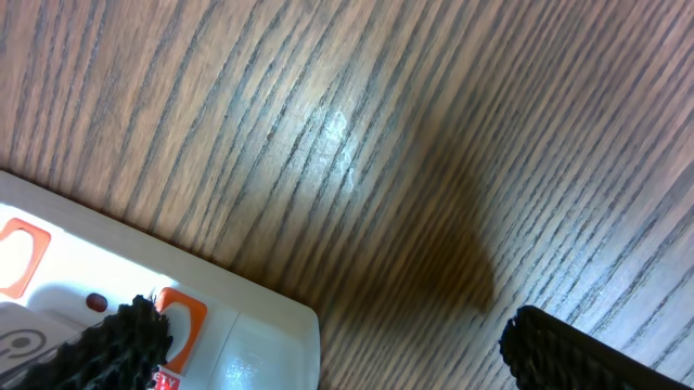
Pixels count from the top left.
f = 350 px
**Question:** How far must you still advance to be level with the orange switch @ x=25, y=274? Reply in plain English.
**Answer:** Projected onto the approach axis, the distance from the fingertips to the orange switch @ x=25, y=274 comes to 12 mm.

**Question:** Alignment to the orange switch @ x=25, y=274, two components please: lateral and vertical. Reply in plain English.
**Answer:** The horizontal and vertical correction to target the orange switch @ x=25, y=274 is 95 mm to the left and 6 mm up.

